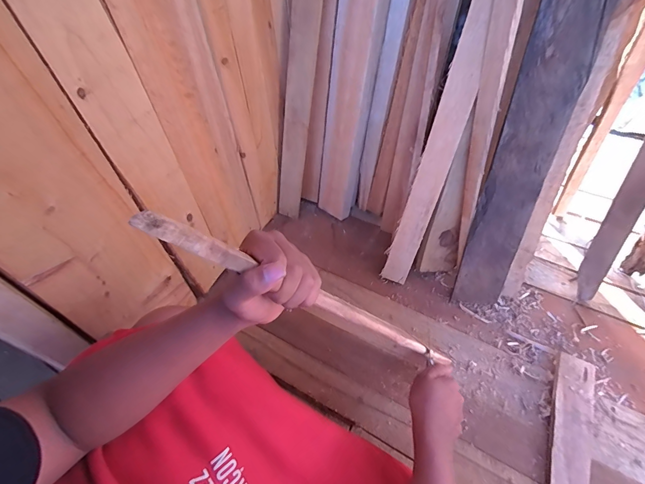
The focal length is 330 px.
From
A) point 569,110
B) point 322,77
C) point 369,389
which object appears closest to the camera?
point 569,110

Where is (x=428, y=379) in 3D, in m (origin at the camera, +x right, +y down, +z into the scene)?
(0.161, 0.209, 0.503)

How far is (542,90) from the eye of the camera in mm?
524

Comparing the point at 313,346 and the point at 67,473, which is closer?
the point at 67,473

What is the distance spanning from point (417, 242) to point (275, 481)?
0.51m

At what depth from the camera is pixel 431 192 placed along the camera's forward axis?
0.67 metres

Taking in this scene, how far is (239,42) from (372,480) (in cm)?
71.7

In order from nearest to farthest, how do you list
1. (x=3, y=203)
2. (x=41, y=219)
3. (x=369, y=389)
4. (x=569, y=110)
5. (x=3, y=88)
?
(x=3, y=88) → (x=3, y=203) → (x=41, y=219) → (x=569, y=110) → (x=369, y=389)

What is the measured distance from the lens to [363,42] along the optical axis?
66.5cm

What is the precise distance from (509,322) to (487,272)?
0.13 m

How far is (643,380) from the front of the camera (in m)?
0.64

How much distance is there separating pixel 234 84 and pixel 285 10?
0.21 meters

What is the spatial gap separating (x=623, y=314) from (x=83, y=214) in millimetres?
1044

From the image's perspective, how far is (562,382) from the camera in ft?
2.00

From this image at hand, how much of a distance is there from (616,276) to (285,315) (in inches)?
30.72

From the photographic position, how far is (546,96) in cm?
52.7

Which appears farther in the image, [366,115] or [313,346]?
[366,115]

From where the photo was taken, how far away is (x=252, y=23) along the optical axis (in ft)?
2.02

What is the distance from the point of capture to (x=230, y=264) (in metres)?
0.28

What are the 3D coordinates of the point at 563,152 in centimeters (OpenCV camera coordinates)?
(41.9, -15.5, 57.6)

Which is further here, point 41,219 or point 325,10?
point 325,10

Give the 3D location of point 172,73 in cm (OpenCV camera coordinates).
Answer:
(-22.5, -25.2, 49.5)

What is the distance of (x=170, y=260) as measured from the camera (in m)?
0.63
